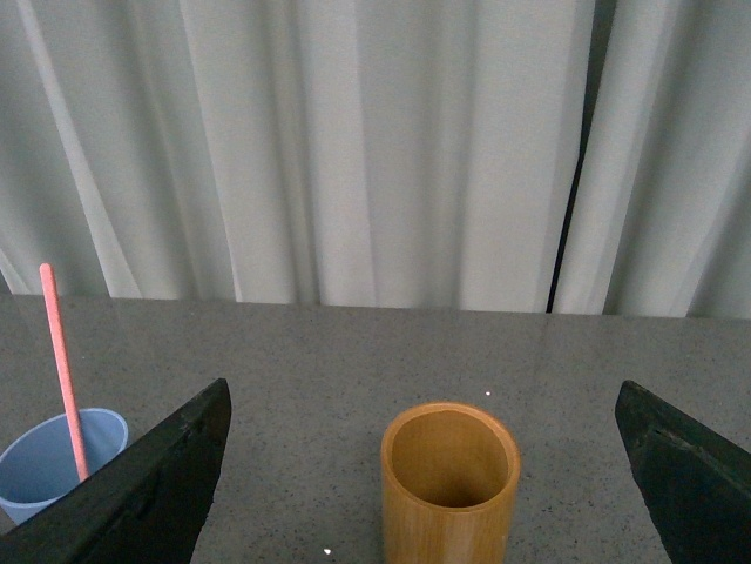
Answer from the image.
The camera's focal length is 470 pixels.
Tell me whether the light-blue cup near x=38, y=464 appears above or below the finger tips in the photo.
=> below
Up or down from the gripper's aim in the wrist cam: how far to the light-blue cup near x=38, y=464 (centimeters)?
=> down: 20.6
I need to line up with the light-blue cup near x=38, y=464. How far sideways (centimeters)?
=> left: 25.0
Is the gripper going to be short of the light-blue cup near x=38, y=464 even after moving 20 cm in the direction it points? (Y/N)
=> N
